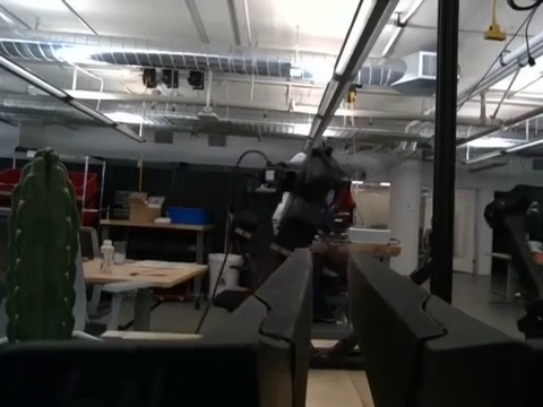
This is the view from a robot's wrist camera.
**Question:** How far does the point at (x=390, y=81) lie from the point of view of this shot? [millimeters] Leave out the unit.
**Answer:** 3378

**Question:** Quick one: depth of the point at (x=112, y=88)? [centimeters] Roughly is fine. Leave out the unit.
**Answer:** 440

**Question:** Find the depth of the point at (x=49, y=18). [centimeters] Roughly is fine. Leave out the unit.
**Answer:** 342

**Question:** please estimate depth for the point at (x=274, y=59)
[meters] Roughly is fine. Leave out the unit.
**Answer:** 3.44

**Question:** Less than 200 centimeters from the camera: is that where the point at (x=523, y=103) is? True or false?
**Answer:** false

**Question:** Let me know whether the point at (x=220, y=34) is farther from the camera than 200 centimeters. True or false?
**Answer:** true

